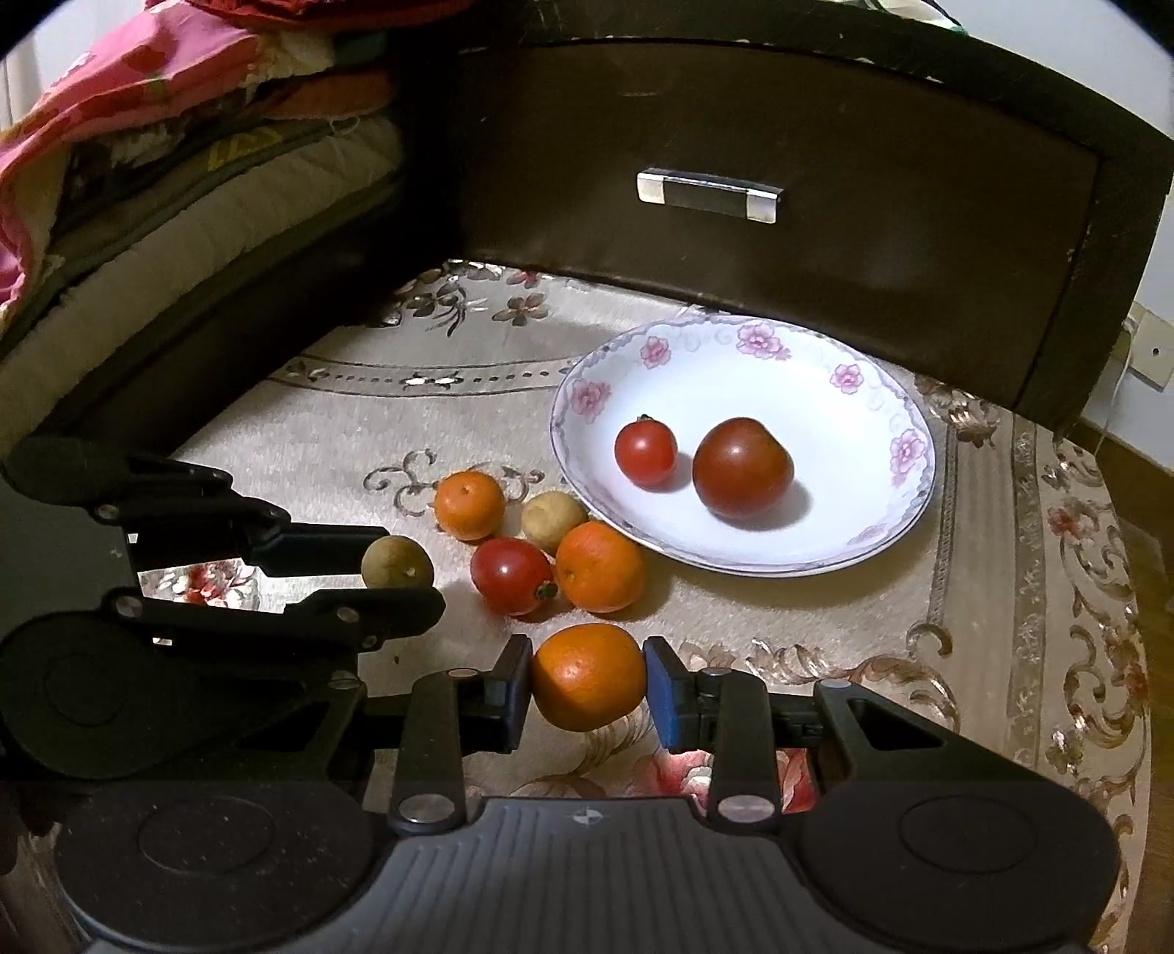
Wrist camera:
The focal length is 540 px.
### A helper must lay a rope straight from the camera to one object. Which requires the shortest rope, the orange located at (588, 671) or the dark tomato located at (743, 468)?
the orange

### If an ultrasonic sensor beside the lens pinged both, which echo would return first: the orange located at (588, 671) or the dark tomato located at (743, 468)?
the orange

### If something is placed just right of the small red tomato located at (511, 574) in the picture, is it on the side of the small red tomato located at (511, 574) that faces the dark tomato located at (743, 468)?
yes

